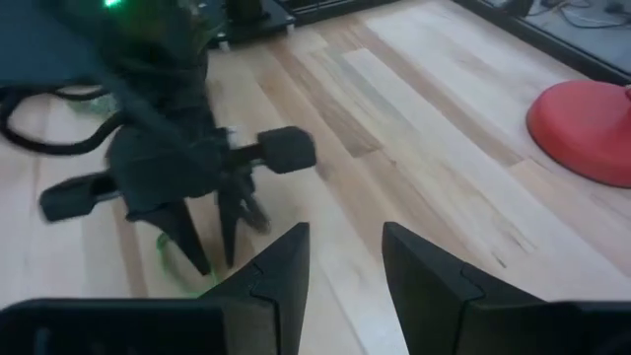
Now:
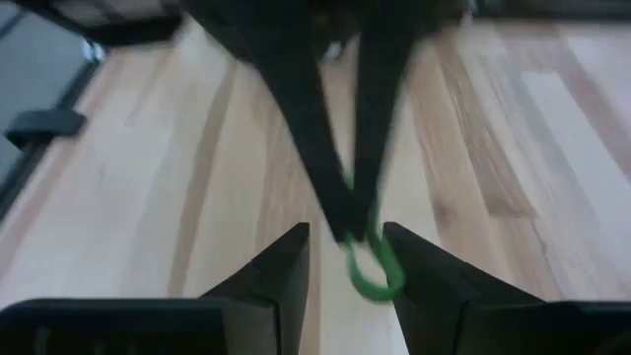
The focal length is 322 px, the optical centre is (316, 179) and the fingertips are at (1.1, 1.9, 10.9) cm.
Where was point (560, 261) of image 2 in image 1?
[407, 169]
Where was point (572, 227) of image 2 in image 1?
[407, 144]
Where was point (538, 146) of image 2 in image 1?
[370, 101]
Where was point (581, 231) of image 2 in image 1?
[413, 144]
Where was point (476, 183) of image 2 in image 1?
[339, 142]
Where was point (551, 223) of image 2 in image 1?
[393, 146]
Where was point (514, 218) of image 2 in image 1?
[369, 152]
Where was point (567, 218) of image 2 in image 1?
[402, 139]
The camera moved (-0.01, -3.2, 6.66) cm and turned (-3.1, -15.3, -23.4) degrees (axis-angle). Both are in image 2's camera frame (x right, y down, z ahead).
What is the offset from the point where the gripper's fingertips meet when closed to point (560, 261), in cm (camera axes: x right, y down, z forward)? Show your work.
Match in image 1: (407, 169)
Lens distortion: too large to triangulate
Estimated depth ≈ 22.8 cm
Right of the camera ≈ 17.5 cm
Down from the camera ≈ 5.9 cm
Offset = (right, down, depth) − fingertips = (17.5, 5.9, 22.8) − (1.1, 1.9, 10.9) = (16.4, 4.0, 11.9) cm
Is that point where the fingertips would close? no
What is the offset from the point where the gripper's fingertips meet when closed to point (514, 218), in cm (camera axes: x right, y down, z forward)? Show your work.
Match in image 1: (369, 152)
Lens distortion: small
Without the rotation = (369, 152) rotated by (3.1, 15.3, 23.4) degrees = (473, 176)
Disparity in y = 176 − 218 = -42 px
Pixels from centre = 176 − 179 = -3 px
Depth = (focal length × move down − pixels from centre × move ahead) / disparity = (322 × (-3.2) − (-3) × 6.66) / (-42) = (-1030.4 − (-19.98)) / (-42) = -1010.42 / (-42) = 24.1 cm
Right of the camera = (x − centre x) × depth / focal length = (514 − 316) × 24.1 / 322 = 14.8 cm
Down from the camera = (y − centre y) × depth / focal length = (218 − 179) × 24.1 / 322 = 2.9 cm
Offset = (right, down, depth) − fingertips = (14.8, 2.9, 24.1) − (1.1, 1.9, 10.9) = (13.7, 1.0, 13.2) cm
Is that point where the fingertips would close? no
